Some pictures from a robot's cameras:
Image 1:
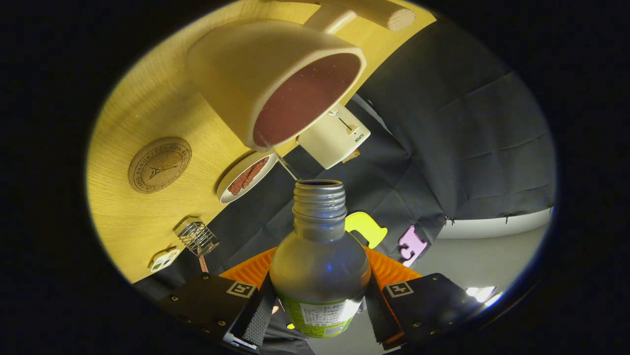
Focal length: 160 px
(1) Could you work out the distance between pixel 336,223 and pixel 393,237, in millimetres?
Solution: 970 mm.
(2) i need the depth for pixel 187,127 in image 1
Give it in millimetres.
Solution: 114 mm.
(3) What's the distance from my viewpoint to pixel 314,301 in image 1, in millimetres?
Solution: 69 mm.
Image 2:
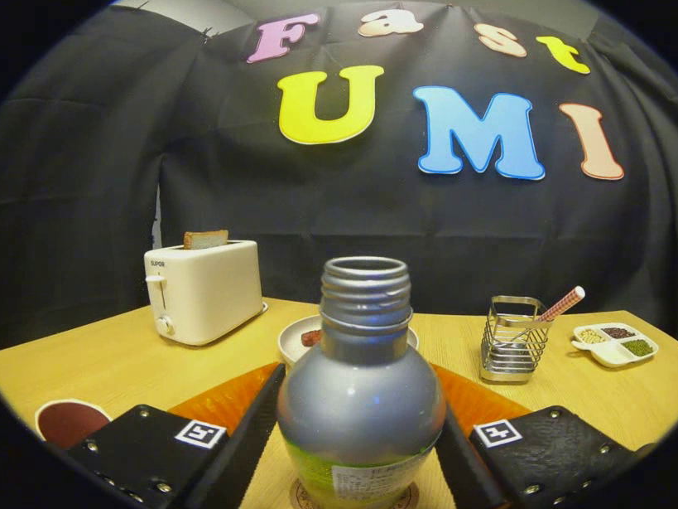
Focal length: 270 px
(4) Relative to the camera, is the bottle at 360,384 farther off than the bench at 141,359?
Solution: No.
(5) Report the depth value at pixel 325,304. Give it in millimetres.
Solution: 88 mm.
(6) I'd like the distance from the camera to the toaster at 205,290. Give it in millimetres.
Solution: 381 mm.
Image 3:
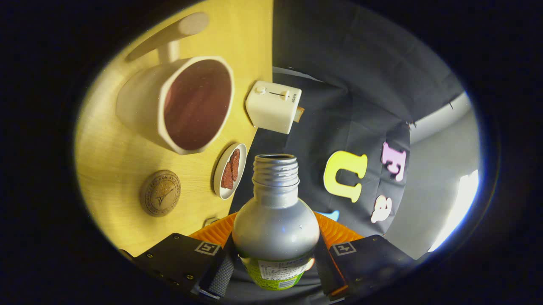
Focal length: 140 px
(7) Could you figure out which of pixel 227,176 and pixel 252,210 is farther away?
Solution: Pixel 227,176.
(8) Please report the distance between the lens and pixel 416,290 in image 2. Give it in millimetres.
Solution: 607 mm.
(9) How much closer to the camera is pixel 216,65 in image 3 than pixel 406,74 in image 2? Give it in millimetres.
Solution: 480 mm.
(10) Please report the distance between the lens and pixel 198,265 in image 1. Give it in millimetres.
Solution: 513 mm.
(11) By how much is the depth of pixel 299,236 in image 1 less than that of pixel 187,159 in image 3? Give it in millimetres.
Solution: 124 mm.
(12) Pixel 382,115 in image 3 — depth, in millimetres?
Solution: 827 mm.
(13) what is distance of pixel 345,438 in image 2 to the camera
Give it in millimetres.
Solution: 68 mm.
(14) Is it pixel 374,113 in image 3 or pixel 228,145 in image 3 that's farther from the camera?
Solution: Pixel 374,113 in image 3.
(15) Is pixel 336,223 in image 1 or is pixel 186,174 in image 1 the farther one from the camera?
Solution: Pixel 186,174 in image 1.
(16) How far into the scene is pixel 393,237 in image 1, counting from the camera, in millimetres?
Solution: 868 mm.
